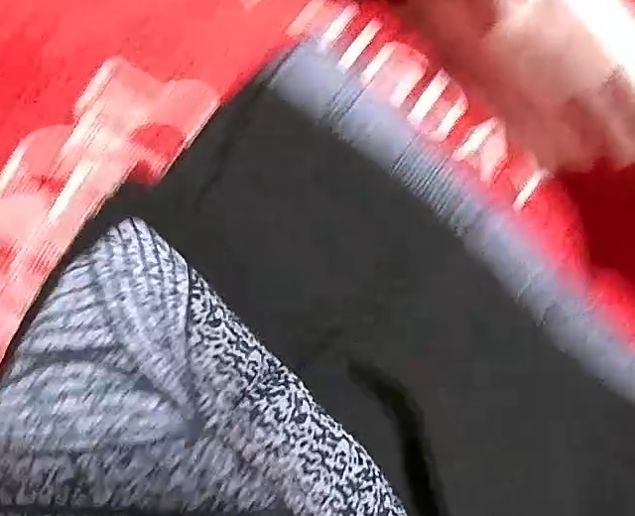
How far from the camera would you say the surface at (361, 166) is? The camera is 29.4 cm from the surface at (361, 166).
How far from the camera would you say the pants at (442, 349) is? The camera is 26.9 cm from the pants at (442, 349).
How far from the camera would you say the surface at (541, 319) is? The camera is 32.9 cm from the surface at (541, 319).
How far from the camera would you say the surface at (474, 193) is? The camera is 35.1 cm from the surface at (474, 193).
